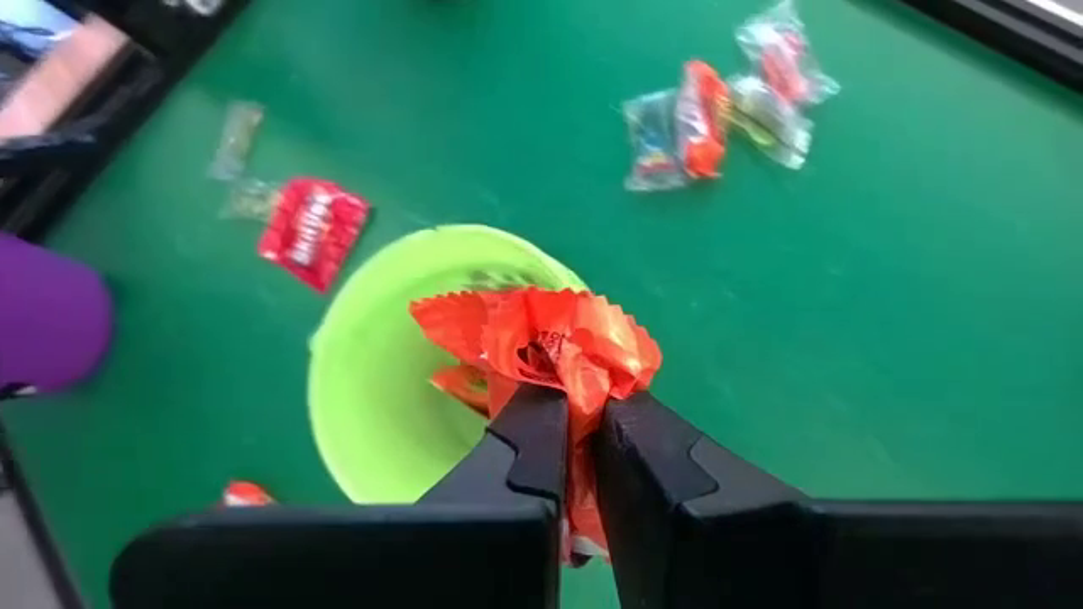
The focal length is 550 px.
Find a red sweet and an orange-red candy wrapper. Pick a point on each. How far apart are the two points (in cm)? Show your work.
Red sweet: pixel (322, 213), depth ≈ 43.1 cm
Orange-red candy wrapper: pixel (593, 357), depth ≈ 9.9 cm
Gap in the image plane ≈ 19.6 cm
Depth gap = 43.1 - 9.9 = 33.2 cm
Straight-line distance = √(gap in the image plane² + depth gap²) = √(19.6² + 33.2²) = 38.6 cm
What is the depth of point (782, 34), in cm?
36.4
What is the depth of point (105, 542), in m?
0.435
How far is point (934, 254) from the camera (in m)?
0.314
